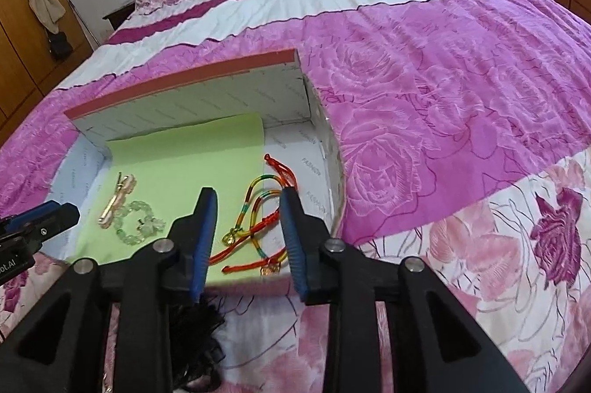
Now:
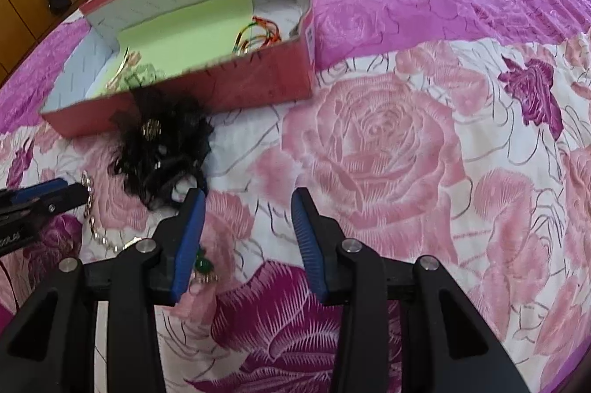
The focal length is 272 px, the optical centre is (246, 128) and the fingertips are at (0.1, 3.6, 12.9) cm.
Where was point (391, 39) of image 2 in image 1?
[427, 204]
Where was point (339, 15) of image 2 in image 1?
[368, 162]
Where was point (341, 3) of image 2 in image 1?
[371, 141]
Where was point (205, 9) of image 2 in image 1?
[208, 132]
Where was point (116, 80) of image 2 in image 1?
[110, 213]
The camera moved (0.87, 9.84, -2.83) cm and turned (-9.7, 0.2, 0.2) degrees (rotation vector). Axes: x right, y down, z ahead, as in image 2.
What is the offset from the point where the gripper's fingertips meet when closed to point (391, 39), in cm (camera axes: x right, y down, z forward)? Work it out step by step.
Match in image 1: (427, 204)
Lens distortion: too large to triangulate
Depth ~ 18.9 cm
Right of the camera ~ 11.7 cm
Down from the camera ~ -7.2 cm
Offset = (right, down, depth) - fingertips = (11.7, -7.2, 18.9) - (0.1, 3.6, 12.9) = (11.6, -10.8, 6.0) cm
Would the fingertips close on that exact spot? no
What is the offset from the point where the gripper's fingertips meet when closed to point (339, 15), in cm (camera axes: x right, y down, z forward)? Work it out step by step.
Match in image 1: (368, 162)
Lens distortion: too large to triangulate
Depth ~ 22.7 cm
Right of the camera ~ 8.7 cm
Down from the camera ~ -10.6 cm
Offset = (right, down, depth) - fingertips = (8.7, -10.6, 22.7) - (0.1, 3.6, 12.9) = (8.6, -14.2, 9.8) cm
Would the fingertips close on that exact spot? no
